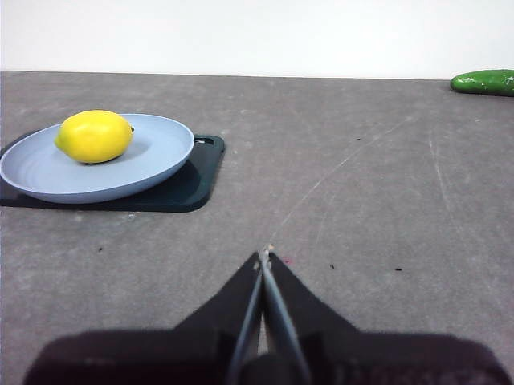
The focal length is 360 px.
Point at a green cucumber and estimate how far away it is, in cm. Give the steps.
Location: (483, 81)
Endpoints: (481, 70), (481, 94)
Apparent size = 94 - 70 = 24 px
Real size ≈ 4.1 cm
Distance = focal length × real size / apparent size = 360 × 4.1 / 24 = 61.5 cm
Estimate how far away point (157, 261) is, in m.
0.298
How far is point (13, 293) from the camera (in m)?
0.271
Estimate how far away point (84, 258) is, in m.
0.302
